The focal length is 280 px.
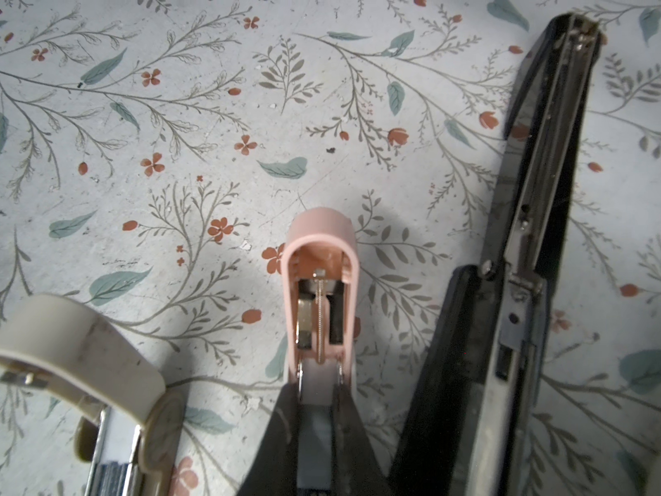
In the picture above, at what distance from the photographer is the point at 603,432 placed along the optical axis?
123mm

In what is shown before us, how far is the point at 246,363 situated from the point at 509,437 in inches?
4.05

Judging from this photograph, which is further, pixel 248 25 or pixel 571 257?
pixel 248 25

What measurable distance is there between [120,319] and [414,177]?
16.6 cm

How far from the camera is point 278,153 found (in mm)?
158

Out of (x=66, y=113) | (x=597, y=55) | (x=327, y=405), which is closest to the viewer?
(x=327, y=405)

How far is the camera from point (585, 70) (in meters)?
0.137

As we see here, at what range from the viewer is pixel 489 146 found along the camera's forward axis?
0.525 ft

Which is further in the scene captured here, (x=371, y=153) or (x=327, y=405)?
(x=371, y=153)

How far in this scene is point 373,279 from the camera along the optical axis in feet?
0.457

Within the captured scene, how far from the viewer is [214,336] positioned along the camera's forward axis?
13.1 centimetres

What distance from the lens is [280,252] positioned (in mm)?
143

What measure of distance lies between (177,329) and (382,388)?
0.325 ft

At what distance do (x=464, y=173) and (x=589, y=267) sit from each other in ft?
0.234

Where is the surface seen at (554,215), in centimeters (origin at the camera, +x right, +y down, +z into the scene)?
(9.2, -1.3, 12.0)

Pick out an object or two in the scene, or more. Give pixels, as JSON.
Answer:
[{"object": "open pink stapler", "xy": [321, 240]}]

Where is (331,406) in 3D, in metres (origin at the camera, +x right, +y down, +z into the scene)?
(0.000, 0.047, 0.089)

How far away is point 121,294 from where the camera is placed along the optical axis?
0.447 ft
